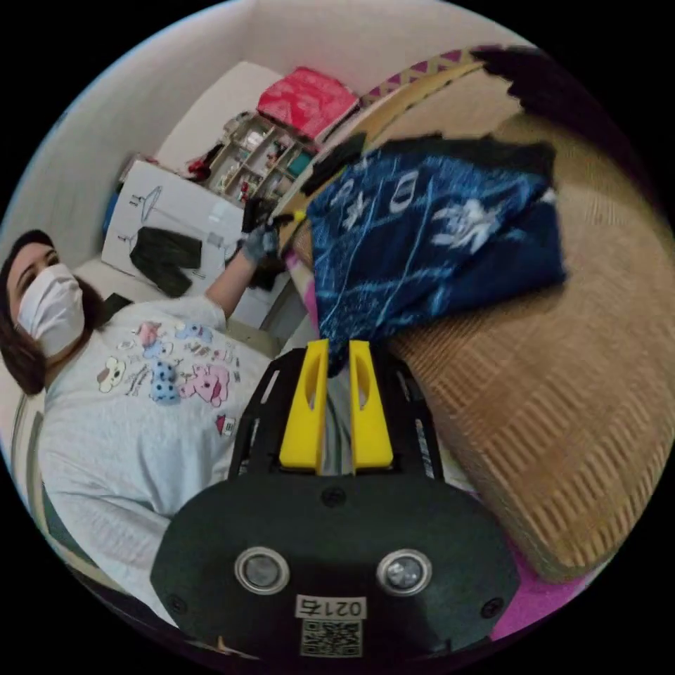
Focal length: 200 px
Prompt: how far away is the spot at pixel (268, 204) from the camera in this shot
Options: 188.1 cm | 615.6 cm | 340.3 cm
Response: 188.1 cm

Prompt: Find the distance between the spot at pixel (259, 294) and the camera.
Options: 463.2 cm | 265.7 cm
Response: 265.7 cm

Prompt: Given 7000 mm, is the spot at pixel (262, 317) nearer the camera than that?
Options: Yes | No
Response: Yes

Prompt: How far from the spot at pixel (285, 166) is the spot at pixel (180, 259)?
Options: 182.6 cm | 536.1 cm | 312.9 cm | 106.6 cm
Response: 182.6 cm

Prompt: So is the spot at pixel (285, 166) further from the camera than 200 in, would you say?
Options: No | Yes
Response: No

